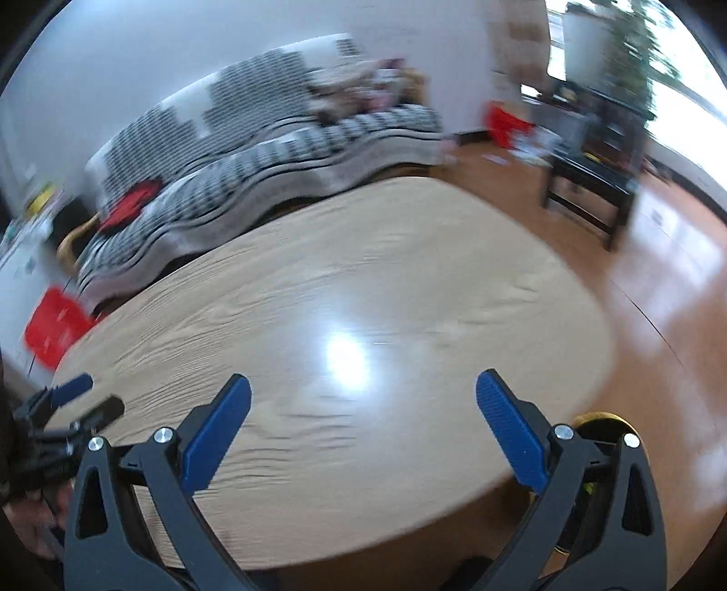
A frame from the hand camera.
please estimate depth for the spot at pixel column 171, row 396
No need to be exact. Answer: 29 centimetres
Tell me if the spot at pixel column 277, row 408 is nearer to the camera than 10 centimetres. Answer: no
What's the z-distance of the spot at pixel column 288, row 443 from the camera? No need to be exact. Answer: 23 centimetres
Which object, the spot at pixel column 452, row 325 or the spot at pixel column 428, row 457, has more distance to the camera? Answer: the spot at pixel column 452, row 325
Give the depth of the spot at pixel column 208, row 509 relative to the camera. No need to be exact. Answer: 18 centimetres
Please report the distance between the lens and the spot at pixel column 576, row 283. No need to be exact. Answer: 28 centimetres
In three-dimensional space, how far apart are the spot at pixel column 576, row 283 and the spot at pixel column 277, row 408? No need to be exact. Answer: 38 centimetres
